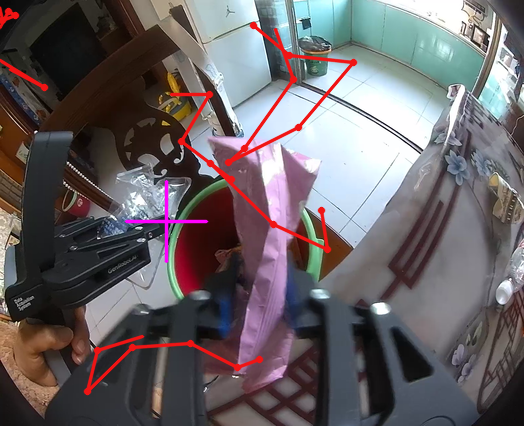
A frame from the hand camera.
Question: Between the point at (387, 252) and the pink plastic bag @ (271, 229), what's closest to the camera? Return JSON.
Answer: {"value": "pink plastic bag @ (271, 229)"}

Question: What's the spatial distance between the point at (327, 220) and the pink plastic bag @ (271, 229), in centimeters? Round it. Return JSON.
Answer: {"value_cm": 92}

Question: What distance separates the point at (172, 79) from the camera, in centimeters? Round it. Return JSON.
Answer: {"value_cm": 129}

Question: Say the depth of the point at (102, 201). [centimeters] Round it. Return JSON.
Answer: {"value_cm": 36}

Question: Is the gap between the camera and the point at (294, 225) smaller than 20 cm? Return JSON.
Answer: {"value": true}

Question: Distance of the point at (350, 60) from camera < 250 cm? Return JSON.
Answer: {"value": true}

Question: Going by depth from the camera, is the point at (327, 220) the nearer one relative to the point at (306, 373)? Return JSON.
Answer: {"value": false}

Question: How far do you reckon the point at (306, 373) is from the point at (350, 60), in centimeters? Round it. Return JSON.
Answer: {"value_cm": 241}

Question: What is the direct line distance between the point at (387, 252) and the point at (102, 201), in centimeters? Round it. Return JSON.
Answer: {"value_cm": 53}

